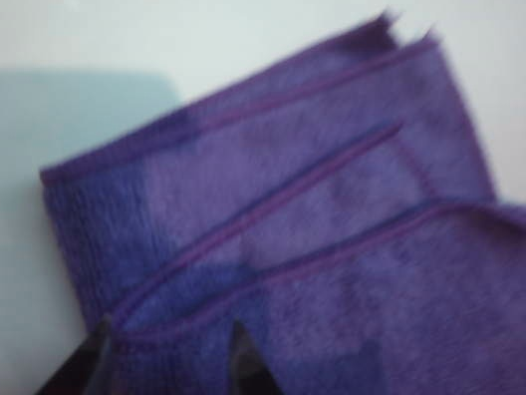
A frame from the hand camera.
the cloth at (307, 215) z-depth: 16 cm
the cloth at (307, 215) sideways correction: 4 cm to the right
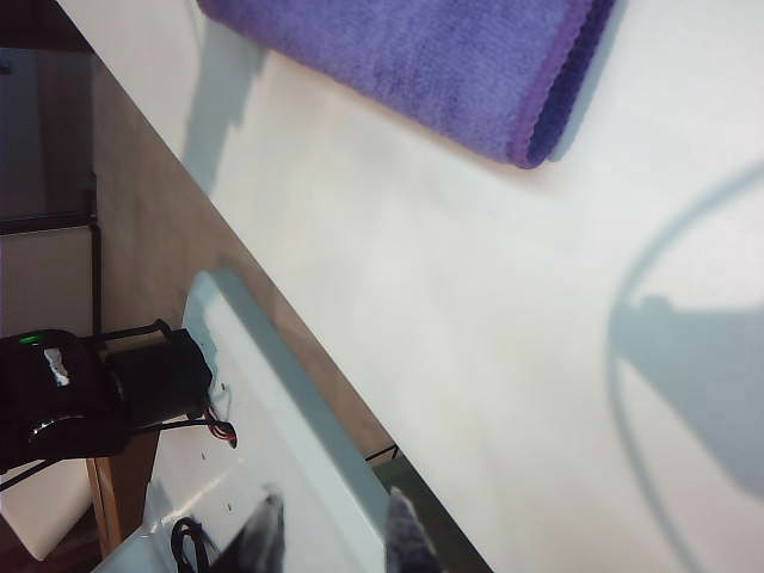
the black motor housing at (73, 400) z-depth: 34 cm
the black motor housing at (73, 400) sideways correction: 19 cm to the left
